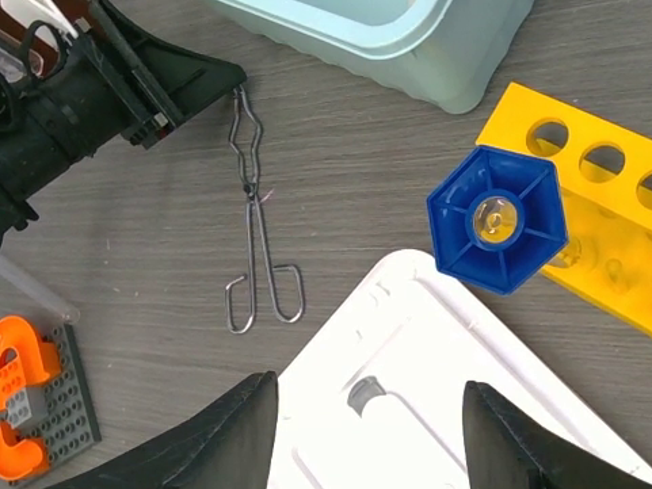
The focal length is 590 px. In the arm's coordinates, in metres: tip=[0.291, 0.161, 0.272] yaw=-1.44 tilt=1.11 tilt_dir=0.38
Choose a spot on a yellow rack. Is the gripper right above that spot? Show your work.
Yellow rack: at (639, 253)
Going straight down, the gripper lands at: (551, 410)
Gap right in the image ≈ 0.059 m
Gap up in the image ≈ 0.092 m
Image right, in the arm's axes = (cos(yaw), sin(yaw)) = (cos(-1.44), sin(-1.44)) = (0.130, -0.991)
Image up, in the arm's axes = (-sin(yaw), cos(yaw)) = (0.991, 0.130)
Move = gap right · image right + gap up · image up = 0.059 · (0.130, -0.991) + 0.092 · (0.991, 0.130) = (0.099, -0.047) m
Target = tip + move = (0.291, 0.161) + (0.099, -0.047) = (0.390, 0.114) m
Length of the move = √(0.099² + (-0.047)²) = 0.110 m
Lined up (within 0.02 m)? 0.110 ≥ 0.02, so no
